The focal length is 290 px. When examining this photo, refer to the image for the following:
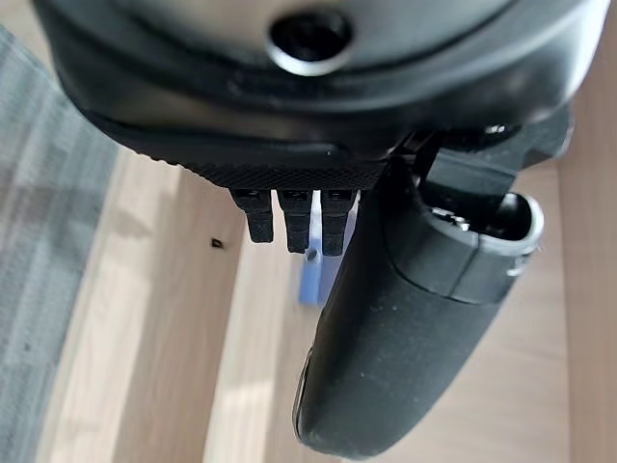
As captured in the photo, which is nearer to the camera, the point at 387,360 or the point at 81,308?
the point at 387,360

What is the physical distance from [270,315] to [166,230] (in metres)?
0.379

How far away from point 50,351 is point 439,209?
68.1 centimetres

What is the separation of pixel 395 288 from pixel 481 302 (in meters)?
0.018

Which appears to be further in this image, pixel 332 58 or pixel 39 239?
pixel 39 239

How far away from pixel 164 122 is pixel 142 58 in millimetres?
11

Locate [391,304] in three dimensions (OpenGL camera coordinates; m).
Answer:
(0.016, -0.014, -0.066)

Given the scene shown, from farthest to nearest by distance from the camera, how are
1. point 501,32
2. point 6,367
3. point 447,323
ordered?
point 6,367, point 447,323, point 501,32

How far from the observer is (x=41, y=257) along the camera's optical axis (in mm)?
516

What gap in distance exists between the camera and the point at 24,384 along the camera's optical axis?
484 mm

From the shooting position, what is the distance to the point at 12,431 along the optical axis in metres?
0.464

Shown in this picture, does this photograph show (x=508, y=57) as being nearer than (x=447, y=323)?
Yes

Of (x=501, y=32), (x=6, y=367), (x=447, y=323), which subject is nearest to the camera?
(x=501, y=32)

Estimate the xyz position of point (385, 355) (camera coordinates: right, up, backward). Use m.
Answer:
(0.016, -0.028, -0.073)

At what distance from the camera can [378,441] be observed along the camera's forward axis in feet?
0.303

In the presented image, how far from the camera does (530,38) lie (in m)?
0.039

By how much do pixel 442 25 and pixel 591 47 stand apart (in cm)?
2.6

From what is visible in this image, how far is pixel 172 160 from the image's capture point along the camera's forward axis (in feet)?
0.211

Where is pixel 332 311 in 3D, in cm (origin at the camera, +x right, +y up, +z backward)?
(0.3, -2.0, -8.7)

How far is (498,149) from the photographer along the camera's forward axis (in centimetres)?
5.6

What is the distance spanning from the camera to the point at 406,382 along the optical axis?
0.250ft

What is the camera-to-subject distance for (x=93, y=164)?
1.913 ft
